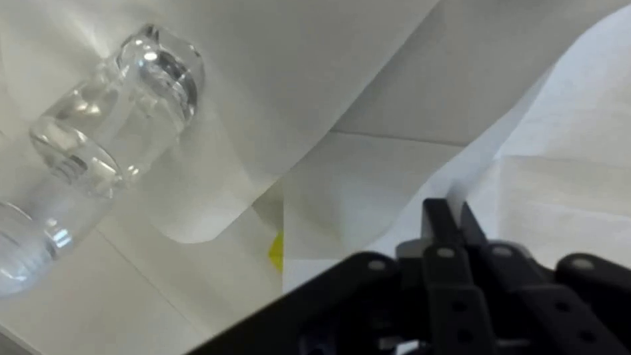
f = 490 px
Determine the distance from the spot at (441,270) to the spot at (504,264). Measure in inches. Around 0.7 inches, point to point.
Tell me the distance from the viewpoint to the spot at (234,293). Measure in inches. 17.8 inches or so.
Along the viewing direction, how far away is the spot at (173,234)? Measure in inches. I'd say 14.0 inches.
In this picture, how far from the camera is the spot at (569,267)? Measure in inches. I'd estimate 4.5 inches.
